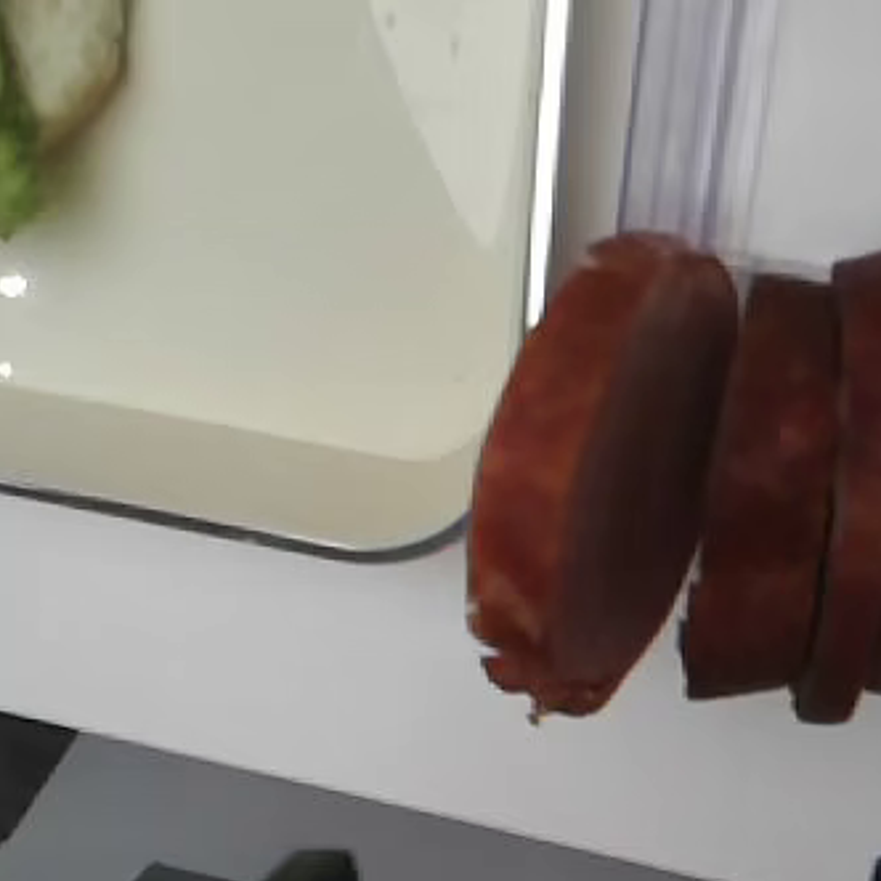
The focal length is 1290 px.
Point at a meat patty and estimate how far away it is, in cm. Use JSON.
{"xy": [590, 484], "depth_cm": 15.5}
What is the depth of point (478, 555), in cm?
15.8
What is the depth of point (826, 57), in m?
0.191
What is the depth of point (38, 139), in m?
0.204
